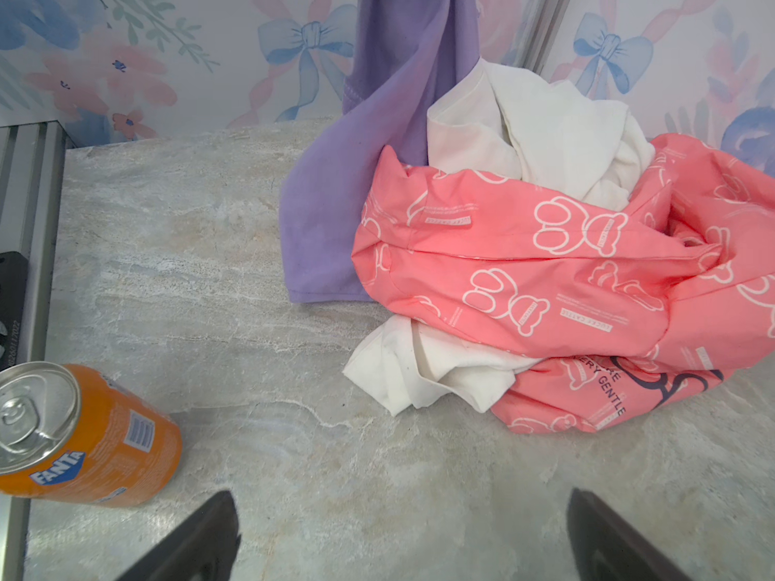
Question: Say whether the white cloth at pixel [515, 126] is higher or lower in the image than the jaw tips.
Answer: Higher.

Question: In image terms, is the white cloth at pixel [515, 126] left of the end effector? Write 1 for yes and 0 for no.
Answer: 0

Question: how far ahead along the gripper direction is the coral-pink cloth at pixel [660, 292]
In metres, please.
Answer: 0.174 metres.

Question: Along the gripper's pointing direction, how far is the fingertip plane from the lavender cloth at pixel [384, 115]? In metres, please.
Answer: 0.209 metres.

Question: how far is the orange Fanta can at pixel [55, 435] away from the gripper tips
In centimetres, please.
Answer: 18.6 centimetres.

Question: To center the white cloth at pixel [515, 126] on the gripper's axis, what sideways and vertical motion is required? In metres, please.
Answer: Right: 0.098 metres; up: 0.085 metres.

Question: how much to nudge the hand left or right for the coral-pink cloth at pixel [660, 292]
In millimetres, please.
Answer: Right: 195 millimetres.

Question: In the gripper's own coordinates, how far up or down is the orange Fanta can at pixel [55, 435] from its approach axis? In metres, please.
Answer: Down: 0.040 metres.

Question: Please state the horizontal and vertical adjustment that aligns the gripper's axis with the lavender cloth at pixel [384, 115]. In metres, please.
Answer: Left: 0.011 metres; up: 0.092 metres.

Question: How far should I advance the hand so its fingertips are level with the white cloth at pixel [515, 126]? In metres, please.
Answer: 0.266 metres.

